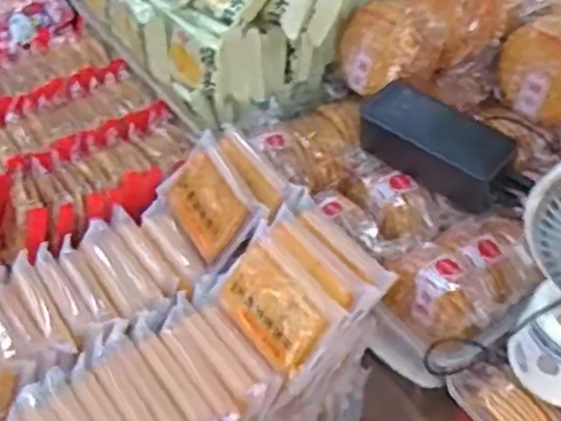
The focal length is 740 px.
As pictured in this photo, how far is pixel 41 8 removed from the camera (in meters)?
0.87

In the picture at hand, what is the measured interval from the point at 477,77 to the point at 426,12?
8.4 centimetres

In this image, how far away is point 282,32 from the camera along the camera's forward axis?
67.6 cm

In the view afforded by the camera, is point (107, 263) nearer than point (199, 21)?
Yes

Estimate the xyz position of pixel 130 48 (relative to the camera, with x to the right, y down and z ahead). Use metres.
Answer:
(-0.149, -0.162, 0.746)

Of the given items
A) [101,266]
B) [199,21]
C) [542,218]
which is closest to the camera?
[542,218]

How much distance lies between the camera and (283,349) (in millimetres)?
533

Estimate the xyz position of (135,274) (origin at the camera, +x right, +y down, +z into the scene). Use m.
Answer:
(-0.116, 0.052, 0.612)

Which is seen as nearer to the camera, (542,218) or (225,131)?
(542,218)

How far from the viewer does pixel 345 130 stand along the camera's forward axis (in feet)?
2.21

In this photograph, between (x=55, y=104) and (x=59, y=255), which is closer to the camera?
(x=59, y=255)

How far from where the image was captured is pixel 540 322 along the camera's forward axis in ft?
1.53

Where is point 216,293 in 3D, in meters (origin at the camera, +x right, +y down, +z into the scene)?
(-0.050, 0.065, 0.594)

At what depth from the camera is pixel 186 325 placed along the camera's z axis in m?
0.58

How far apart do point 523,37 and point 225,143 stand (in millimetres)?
283

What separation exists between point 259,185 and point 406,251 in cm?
13.2

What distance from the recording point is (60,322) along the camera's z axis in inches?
22.72

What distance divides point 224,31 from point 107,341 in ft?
0.94

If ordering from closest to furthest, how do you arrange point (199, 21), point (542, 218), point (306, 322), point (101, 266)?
point (542, 218)
point (306, 322)
point (101, 266)
point (199, 21)

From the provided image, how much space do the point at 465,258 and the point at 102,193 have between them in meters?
0.31

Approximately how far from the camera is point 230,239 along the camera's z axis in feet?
1.96

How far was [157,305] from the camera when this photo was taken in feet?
1.90

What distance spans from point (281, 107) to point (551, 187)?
324 mm
